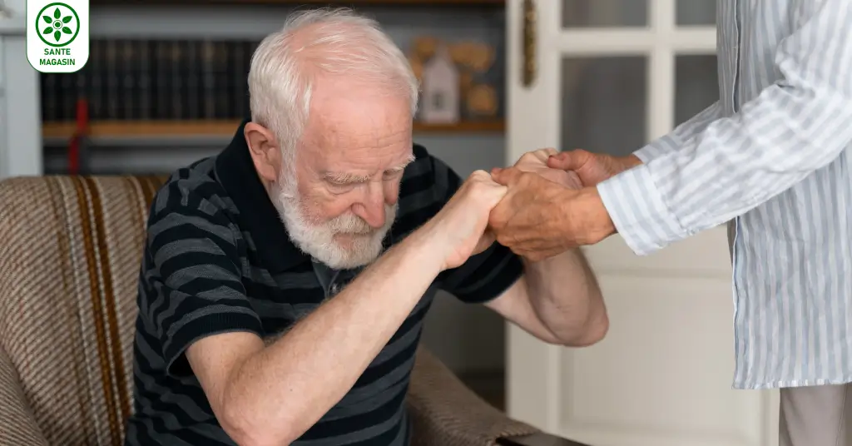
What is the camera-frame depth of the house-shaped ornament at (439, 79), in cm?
354.5
